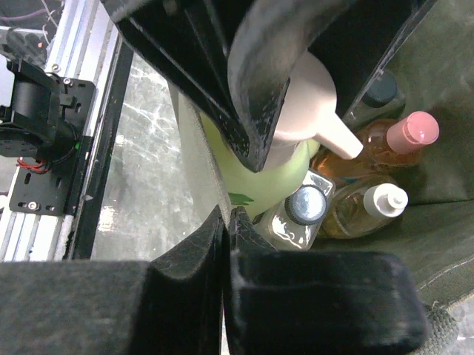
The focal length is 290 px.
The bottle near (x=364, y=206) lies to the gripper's right.
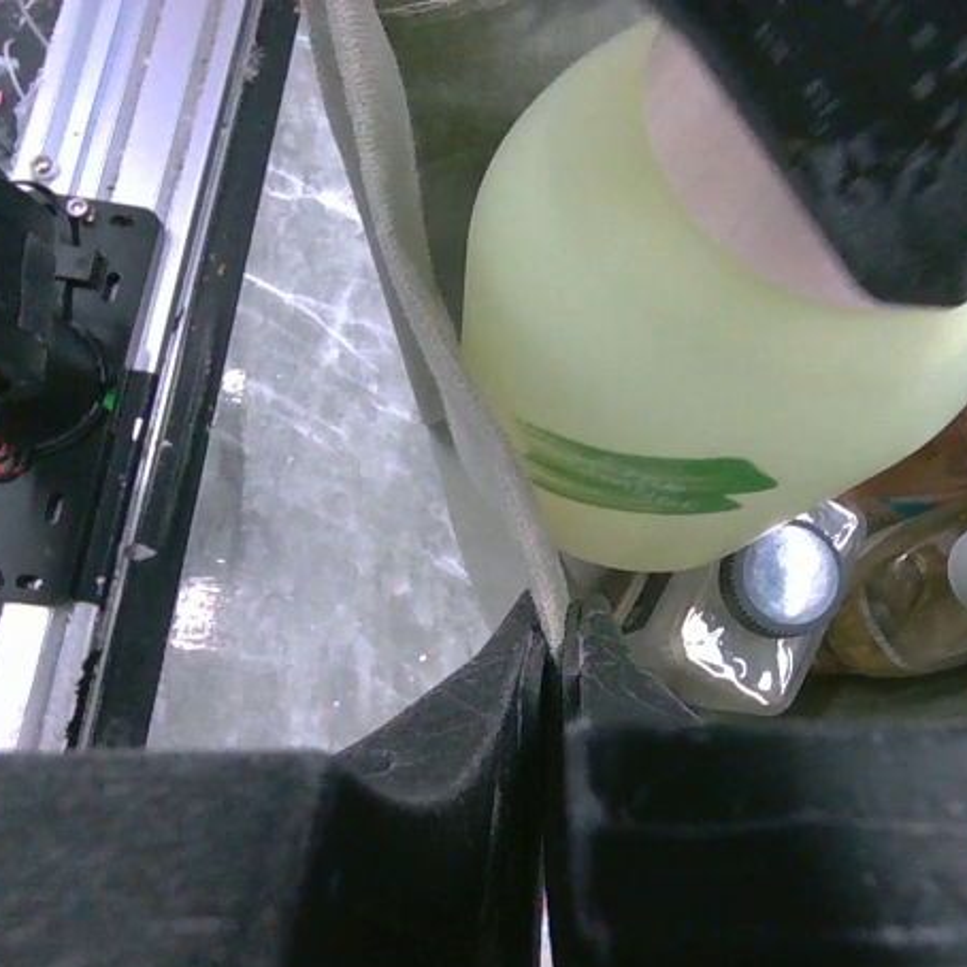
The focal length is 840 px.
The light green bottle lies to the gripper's right.
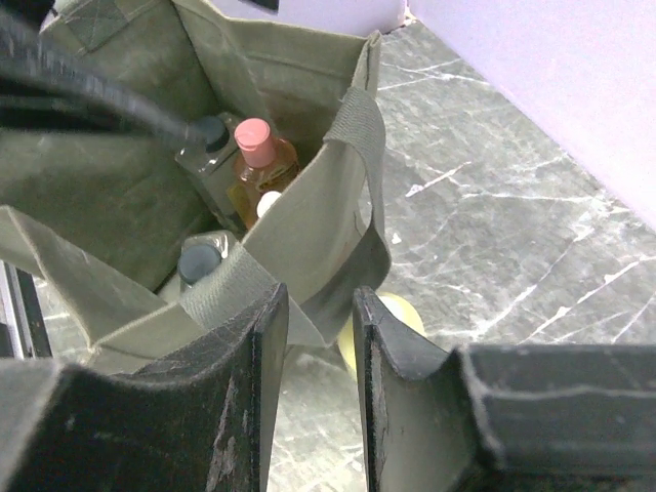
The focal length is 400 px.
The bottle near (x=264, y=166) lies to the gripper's left.
